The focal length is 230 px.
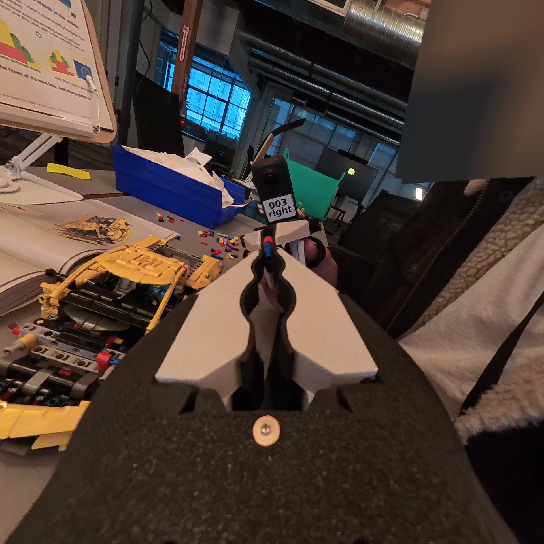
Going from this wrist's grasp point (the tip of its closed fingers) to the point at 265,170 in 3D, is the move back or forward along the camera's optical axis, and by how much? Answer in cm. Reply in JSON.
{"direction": "forward", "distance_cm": 13.0}

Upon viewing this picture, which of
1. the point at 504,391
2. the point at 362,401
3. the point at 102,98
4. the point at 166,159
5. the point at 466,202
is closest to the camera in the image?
the point at 362,401

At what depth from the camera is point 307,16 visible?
276.6cm

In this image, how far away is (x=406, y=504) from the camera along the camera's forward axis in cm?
4.0

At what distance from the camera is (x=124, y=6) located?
11.926ft

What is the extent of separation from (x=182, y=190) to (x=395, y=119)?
20.020ft

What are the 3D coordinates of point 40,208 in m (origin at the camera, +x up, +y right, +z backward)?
(0.102, -0.372, -0.367)

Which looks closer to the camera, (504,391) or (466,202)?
(504,391)

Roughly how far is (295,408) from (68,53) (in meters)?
0.604

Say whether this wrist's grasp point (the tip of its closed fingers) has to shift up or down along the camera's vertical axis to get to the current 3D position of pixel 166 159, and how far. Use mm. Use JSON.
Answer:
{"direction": "up", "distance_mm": 294}

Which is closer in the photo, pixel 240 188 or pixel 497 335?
pixel 497 335

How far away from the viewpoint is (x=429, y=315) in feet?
0.922

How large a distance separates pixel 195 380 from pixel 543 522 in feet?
0.724

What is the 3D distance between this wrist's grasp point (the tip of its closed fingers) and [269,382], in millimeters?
150

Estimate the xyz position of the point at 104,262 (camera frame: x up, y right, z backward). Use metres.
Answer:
(0.008, -0.151, -0.205)

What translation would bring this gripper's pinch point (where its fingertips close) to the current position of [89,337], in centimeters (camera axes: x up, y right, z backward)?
(-6.5, -14.1, -2.4)

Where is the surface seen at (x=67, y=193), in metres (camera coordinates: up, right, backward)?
(0.156, -0.404, -0.450)

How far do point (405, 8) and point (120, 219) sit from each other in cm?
456.7

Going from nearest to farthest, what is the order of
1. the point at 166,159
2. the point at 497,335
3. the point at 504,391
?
1. the point at 504,391
2. the point at 497,335
3. the point at 166,159

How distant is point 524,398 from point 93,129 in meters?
0.621

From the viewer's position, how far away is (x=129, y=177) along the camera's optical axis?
0.558 metres

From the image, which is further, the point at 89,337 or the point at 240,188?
the point at 240,188

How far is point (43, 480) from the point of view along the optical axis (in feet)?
0.421

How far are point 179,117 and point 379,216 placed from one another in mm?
1444

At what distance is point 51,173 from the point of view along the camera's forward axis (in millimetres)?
513

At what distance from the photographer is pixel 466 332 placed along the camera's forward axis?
228 mm

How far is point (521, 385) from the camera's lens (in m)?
0.160
